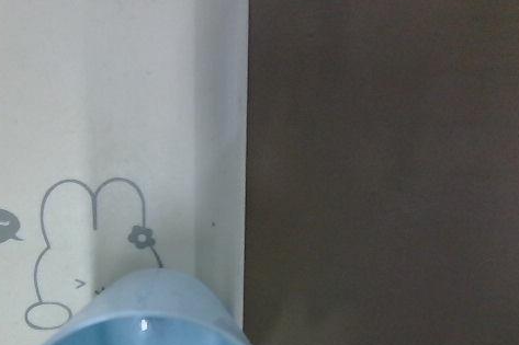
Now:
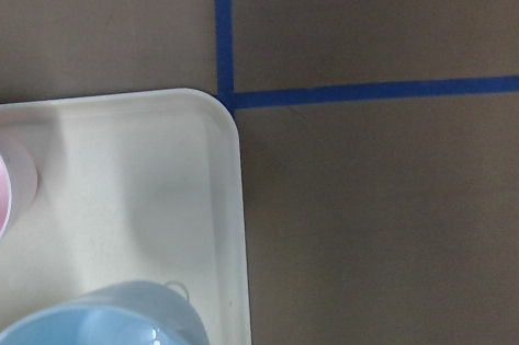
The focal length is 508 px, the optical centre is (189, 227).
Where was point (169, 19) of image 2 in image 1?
out of view
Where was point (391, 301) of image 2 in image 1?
[504, 245]
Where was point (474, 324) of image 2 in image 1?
out of view
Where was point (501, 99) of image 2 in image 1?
out of view
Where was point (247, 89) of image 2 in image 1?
out of view
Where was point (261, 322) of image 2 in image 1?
[281, 256]
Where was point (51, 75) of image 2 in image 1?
out of view
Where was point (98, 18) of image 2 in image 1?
out of view
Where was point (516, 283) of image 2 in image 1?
out of view
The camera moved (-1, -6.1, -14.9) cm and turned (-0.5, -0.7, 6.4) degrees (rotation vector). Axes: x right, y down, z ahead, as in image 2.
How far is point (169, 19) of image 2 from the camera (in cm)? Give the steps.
Match in image 1: out of view, so can't triangulate
Depth ≈ 31.4 cm
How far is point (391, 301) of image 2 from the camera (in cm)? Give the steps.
Match in image 1: (504, 245)
Lens distortion: small
Corrected for the turn = (504, 245) rotated by (0.5, 0.7, -6.4) degrees = (512, 205)
Shift in x = 512 - 391 = 121 px
Pixels from centre = 512 - 189 = 323 px
Depth = (focal length · move right - pixels from centre · move ahead) / shift = (508 · (-1) - 323 · (-14.9)) / 121 = (-508 - (-4812.7)) / 121 = 4304.7 / 121 = 35.6 cm
